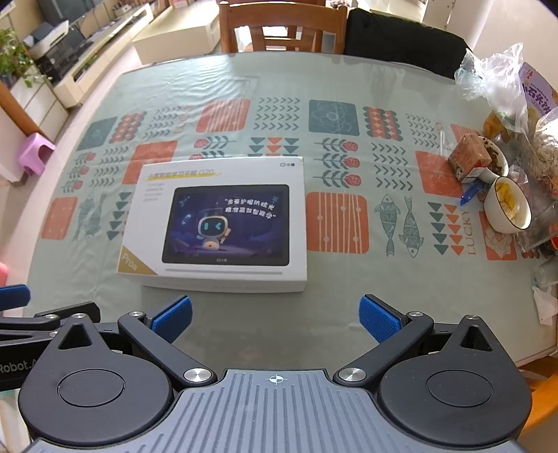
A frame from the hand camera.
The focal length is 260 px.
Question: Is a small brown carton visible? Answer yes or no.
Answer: yes

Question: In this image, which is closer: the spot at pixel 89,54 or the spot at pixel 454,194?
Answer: Should be the spot at pixel 454,194.

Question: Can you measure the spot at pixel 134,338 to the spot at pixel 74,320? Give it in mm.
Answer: Approximately 28 mm.

